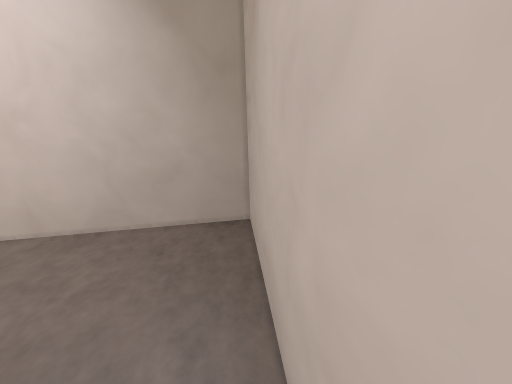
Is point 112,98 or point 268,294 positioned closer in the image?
point 268,294

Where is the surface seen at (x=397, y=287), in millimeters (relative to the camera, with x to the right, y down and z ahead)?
(135, 91, 183)

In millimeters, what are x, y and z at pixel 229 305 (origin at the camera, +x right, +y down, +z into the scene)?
(-136, 582, 983)

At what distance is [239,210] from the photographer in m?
1.725

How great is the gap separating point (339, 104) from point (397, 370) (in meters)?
0.302

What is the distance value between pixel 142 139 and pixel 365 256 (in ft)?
5.166

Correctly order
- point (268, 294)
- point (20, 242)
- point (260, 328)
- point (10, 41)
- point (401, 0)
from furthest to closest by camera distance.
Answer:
point (20, 242) → point (10, 41) → point (268, 294) → point (260, 328) → point (401, 0)

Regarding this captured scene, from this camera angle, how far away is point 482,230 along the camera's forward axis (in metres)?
0.117

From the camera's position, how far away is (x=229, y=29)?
122.1 centimetres

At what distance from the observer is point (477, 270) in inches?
4.76

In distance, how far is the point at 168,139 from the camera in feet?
4.648

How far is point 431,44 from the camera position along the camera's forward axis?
0.138 meters

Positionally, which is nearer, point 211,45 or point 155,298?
point 155,298

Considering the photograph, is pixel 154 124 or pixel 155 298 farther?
pixel 154 124

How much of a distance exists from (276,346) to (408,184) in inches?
36.31

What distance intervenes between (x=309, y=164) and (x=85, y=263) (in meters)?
1.628

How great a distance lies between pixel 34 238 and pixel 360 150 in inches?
93.08

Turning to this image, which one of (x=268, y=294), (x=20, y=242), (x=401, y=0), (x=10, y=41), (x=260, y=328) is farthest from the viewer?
(x=20, y=242)

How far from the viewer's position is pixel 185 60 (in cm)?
125.0

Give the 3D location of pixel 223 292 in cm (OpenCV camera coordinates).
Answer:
(-17.9, 55.3, 105.5)

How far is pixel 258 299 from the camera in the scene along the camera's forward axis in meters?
1.012

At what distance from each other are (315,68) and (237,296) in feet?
3.497

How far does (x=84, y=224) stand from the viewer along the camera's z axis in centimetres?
157.2
